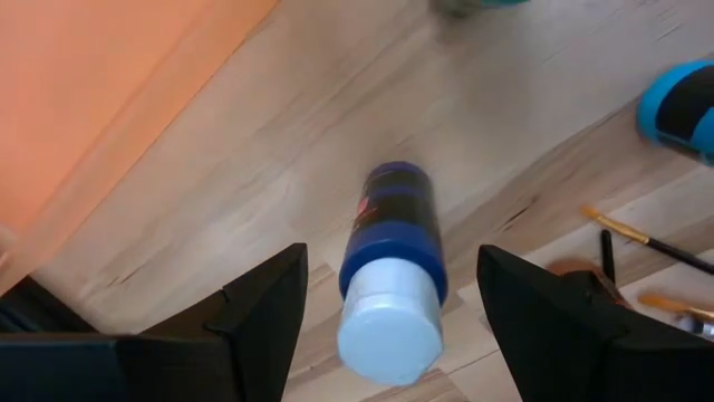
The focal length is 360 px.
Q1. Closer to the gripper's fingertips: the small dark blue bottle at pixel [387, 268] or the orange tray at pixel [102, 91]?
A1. small dark blue bottle

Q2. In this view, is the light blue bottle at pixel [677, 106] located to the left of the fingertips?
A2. No

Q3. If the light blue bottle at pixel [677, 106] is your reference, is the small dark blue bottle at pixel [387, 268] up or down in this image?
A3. down

